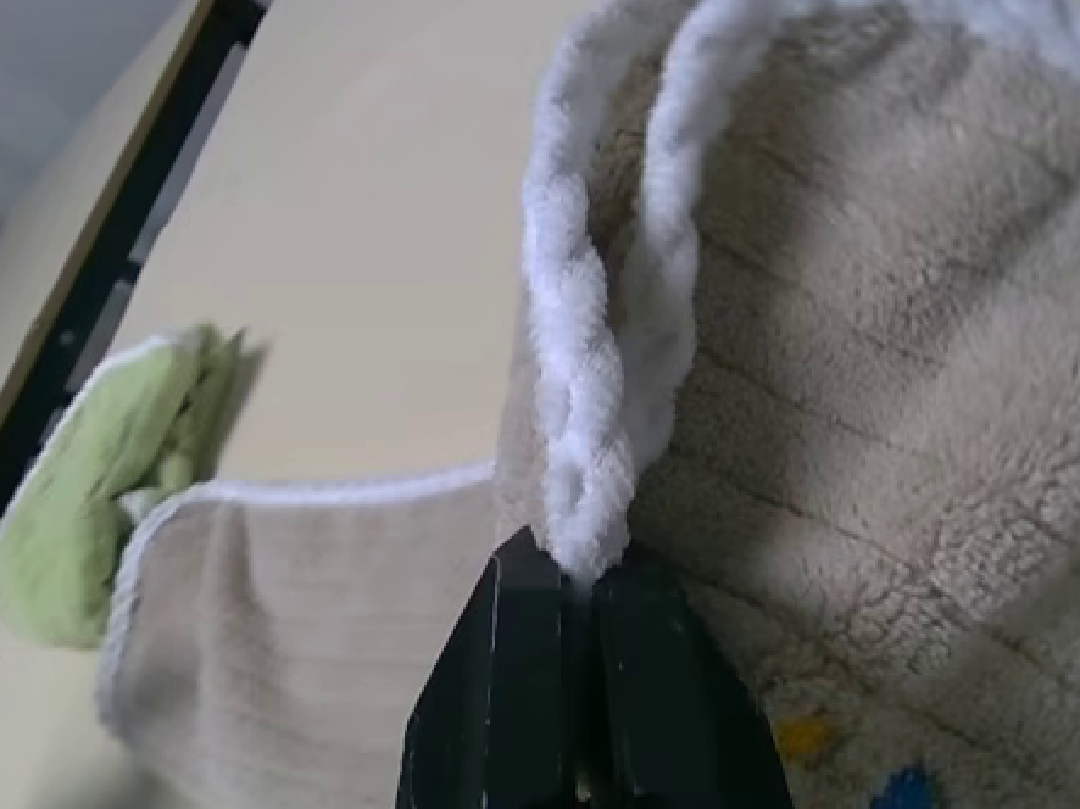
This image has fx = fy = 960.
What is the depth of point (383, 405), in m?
0.362
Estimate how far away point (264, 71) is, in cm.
83.0
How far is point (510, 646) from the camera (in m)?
0.096
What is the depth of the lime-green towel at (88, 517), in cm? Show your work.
True size ≈ 17.8 cm
Endpoints: (18, 633), (204, 327)
Apparent size = √((204 − 18)² + (633 − 327)²) = 358 px
Depth = focal length × true size / apparent size = 960 × 17.8 / 358 = 47.7 cm
